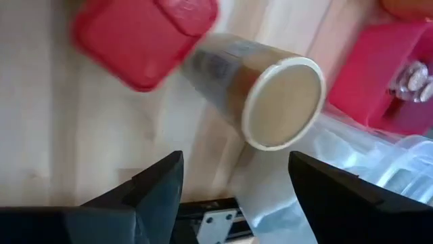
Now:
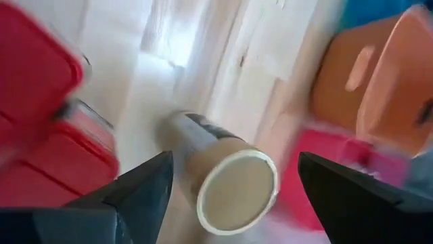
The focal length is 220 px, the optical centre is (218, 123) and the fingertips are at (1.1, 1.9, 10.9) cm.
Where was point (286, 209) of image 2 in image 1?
[339, 109]
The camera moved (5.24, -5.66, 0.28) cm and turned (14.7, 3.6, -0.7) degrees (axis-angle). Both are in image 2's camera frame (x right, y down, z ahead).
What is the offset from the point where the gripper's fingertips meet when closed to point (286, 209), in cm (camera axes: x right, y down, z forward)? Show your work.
Same point in image 1: (339, 109)
Lens distortion: small
Without the rotation = (339, 109) rotated by (-14.7, -3.6, 0.7) degrees = (323, 167)
Parallax in y = 167 - 209 = -42 px
Pixels from centre = 167 - 123 = 44 px
Depth = (focal length * move down - pixels from centre * move ahead) / parallax = (220 * (-5.66) - 44 * 0.28) / (-42) = (-1245.2 - 12.32) / (-42) = -1257.52 / (-42) = 29.9 cm
Right of the camera = (x - centre x) * depth / focal length = (286 - 218) * 29.9 / 220 = 9.2 cm
Down from the camera = (y - centre y) * depth / focal length = (209 - 123) * 29.9 / 220 = 11.7 cm
From the fingertips = (right, down, depth) - fingertips = (9.2, 11.7, 29.9) - (1.1, 1.9, 10.9) = (8.1, 9.8, 19.0) cm
Would the fingertips close on that exact spot? no
